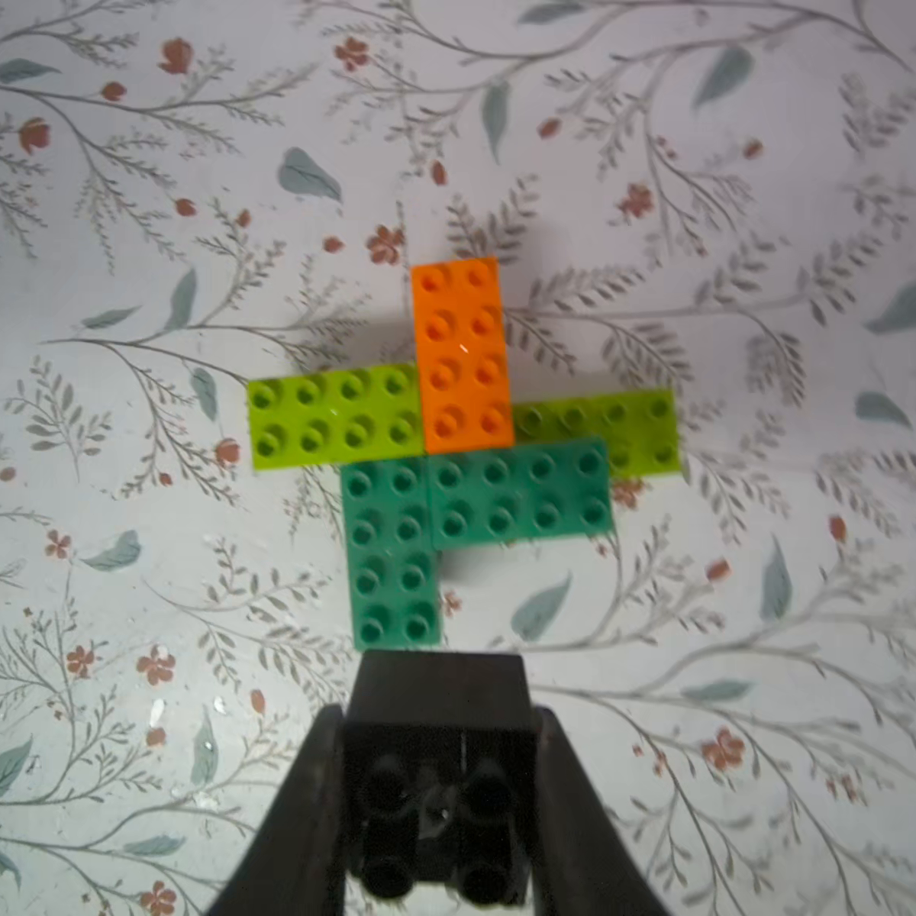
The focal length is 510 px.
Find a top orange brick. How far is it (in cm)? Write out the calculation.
Pixel: (456, 291)
Endpoints: (452, 262), (470, 449)
Size in pixels = √((470 - 452)² + (449 - 262)²) = 188 px
Physical size ≈ 6.4 cm
Depth = focal length × physical size / size in pixels = 510 × 6.4 / 188 = 17.4 cm
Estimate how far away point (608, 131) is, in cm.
22.4
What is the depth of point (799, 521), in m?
0.215
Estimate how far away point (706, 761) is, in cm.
21.6
